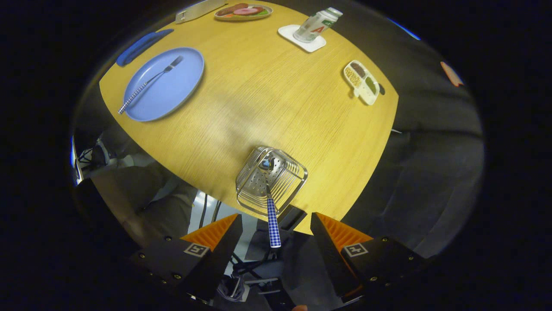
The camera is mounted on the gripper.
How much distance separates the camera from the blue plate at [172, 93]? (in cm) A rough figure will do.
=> It's roughly 19 centimetres from the lens.
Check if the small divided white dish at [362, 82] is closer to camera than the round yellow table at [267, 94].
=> no
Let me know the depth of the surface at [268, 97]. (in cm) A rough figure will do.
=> It's about 25 centimetres away.
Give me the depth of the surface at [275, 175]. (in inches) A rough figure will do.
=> 11 inches from the camera.
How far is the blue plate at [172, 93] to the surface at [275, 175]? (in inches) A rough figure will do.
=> ~12 inches
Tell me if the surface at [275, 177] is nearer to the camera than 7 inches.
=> no
